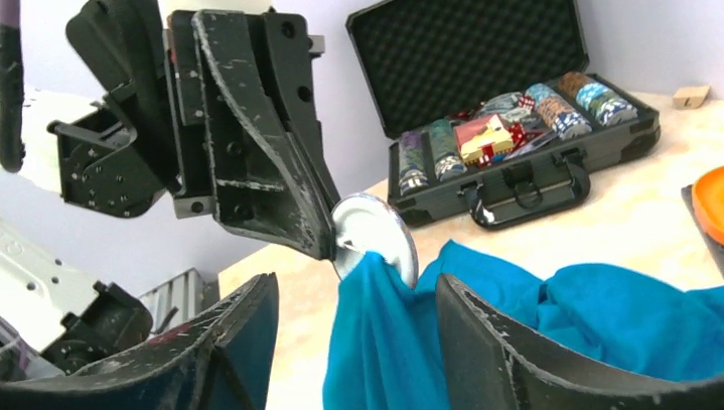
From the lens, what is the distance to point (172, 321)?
24.92 inches

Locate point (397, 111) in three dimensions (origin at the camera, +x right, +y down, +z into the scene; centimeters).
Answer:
(5.9, -15.4, 72.9)

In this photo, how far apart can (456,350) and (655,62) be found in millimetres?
689

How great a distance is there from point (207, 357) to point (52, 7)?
2.250ft

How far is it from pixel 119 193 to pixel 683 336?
0.385 m

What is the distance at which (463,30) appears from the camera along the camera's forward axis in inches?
26.49

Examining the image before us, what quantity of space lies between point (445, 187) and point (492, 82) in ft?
0.824

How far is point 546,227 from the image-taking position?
0.486m

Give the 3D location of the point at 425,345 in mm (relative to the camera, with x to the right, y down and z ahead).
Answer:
(19, 43, 131)

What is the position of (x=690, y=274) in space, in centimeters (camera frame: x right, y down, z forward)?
(27.9, 5.9, 36.0)

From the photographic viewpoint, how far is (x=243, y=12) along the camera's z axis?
0.653ft

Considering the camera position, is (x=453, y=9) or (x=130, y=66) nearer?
(x=130, y=66)

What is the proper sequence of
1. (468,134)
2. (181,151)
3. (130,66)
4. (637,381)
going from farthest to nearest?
(468,134) → (130,66) → (181,151) → (637,381)

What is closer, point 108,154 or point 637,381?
point 637,381

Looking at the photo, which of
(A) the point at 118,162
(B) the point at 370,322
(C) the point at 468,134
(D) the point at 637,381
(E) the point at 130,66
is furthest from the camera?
(C) the point at 468,134

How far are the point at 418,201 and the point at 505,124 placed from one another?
6.63 inches

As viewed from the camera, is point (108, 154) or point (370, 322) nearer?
point (370, 322)

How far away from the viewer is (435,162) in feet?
1.938

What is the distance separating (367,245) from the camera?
0.150 m

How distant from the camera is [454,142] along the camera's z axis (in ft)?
1.999

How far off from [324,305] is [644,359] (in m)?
0.345

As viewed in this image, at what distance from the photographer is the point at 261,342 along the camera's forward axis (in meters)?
0.118

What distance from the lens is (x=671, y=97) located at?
2.020ft
